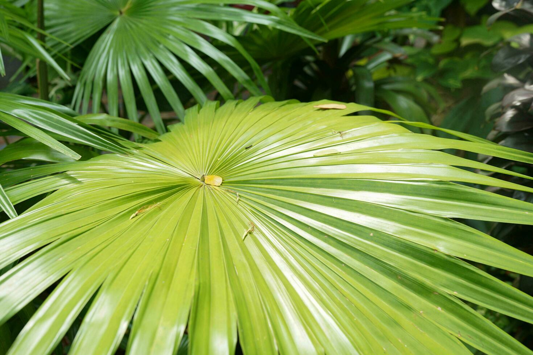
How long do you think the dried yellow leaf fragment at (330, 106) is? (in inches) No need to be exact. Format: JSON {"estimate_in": 2}
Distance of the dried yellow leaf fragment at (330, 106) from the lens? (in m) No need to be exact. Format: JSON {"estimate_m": 0.77}
